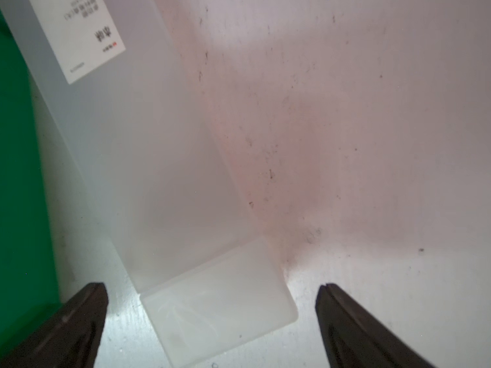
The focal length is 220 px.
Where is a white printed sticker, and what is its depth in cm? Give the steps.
Position in the image: (75, 19)
Endpoints: (44, 31), (104, 3)
Size in the image = sqrt((104 - 44)^2 + (31 - 3)^2) = 66 px
Actual size ≈ 3.3 cm
Depth = focal length * actual size / size in the image = 220 * 3.3 / 66 = 11.0 cm
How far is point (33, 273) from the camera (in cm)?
12.1
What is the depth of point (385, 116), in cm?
12.2
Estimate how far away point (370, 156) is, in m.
0.124
